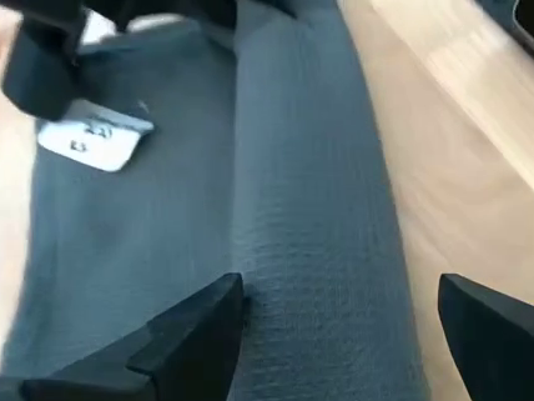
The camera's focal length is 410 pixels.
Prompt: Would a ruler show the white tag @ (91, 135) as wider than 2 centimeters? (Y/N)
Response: Y.

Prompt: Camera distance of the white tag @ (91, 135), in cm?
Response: The z-distance from the camera to the white tag @ (91, 135) is 20 centimeters.

